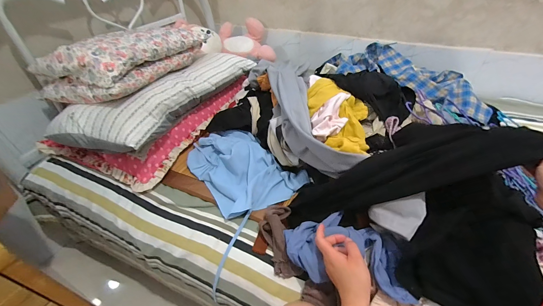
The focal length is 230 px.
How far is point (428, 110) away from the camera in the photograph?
72.0 centimetres

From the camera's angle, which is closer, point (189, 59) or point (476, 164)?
point (476, 164)

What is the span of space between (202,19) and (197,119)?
3.108 ft

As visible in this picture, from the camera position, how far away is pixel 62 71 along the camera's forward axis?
1.997ft

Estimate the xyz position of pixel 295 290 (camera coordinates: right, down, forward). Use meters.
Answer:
(0.053, 0.298, 0.504)

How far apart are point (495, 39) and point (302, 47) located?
93.7 centimetres

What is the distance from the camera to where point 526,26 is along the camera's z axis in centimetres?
103.6

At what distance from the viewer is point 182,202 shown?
672 millimetres

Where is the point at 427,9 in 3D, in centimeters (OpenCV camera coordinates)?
(74.6, -68.4, 111.0)

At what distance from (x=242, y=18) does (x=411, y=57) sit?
1.027 metres

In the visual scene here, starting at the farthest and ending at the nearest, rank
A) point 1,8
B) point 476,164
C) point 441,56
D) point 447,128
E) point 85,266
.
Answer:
point 441,56 → point 85,266 → point 1,8 → point 447,128 → point 476,164

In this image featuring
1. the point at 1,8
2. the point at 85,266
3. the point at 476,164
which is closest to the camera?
the point at 476,164

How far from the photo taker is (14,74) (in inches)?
28.60

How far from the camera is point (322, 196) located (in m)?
0.562

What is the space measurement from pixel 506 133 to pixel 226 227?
2.016ft

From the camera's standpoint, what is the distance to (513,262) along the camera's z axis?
42.4 centimetres

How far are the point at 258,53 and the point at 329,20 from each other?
455 mm

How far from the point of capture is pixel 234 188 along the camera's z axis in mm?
684

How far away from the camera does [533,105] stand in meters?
1.141

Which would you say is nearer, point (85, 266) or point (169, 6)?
point (85, 266)

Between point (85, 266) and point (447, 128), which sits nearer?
point (447, 128)

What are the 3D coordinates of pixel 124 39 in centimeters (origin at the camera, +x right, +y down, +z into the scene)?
(-43.9, -33.8, 69.1)

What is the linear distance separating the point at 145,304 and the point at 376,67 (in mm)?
1430
